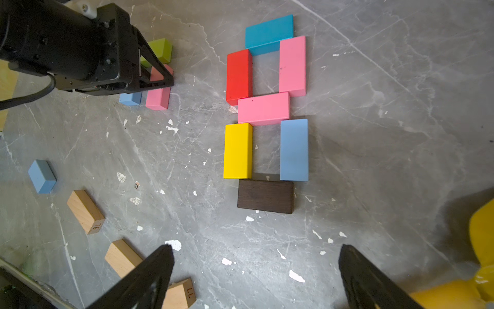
- Which is nearer the gripper, the dark brown wooden block at column 263, row 195 or the pink block at column 292, row 46?
= dark brown wooden block
- Quick one: is the light blue block at column 294, row 151 leftward of the tool tip?
= no
- If the hand keeps moving straight where it points, how far until the fingertips are level with the light blue block at column 294, row 151 (millimeters)? Leave out the unit.
= 100
- Find how much the light blue block at column 294, row 151 is above or below the end effector axis, per the wrist camera. [millimeters]
= 11 up
